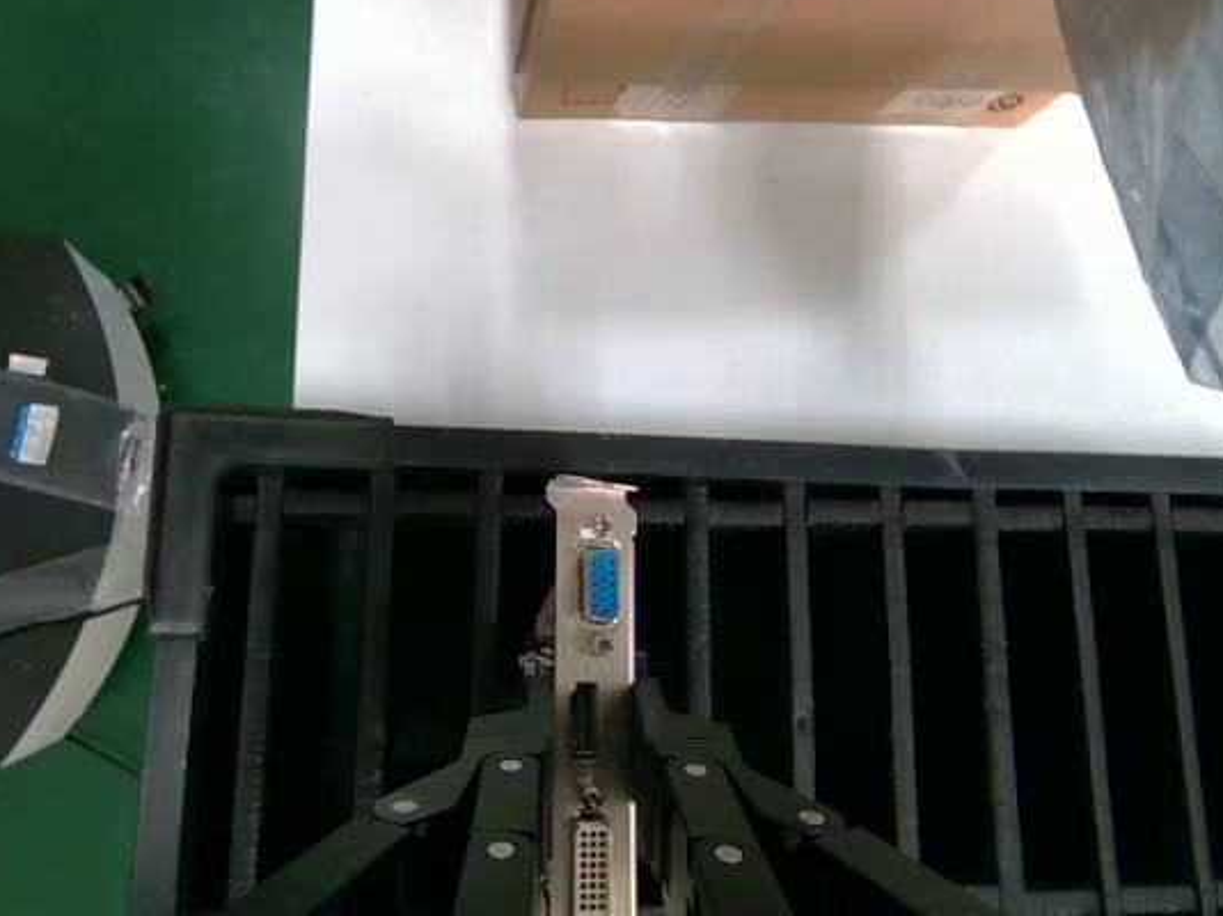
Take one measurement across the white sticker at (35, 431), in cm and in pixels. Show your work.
Physical size ≈ 5.6 cm
Opposite edges: (27, 463), (42, 405)
Size in pixels = √((42 - 27)² + (463 - 405)²) = 60 px
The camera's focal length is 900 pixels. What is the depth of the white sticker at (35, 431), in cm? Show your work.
Distance from the camera = focal length × physical size / size in pixels = 900 × 5.6 / 60 = 84.0 cm
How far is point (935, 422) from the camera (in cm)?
48.9
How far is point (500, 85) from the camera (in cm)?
49.8
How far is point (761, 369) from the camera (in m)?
0.484
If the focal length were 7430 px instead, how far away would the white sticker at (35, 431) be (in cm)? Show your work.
Distance from the camera = focal length × physical size / size in pixels = 7430 × 5.6 / 60 = 693.5 cm
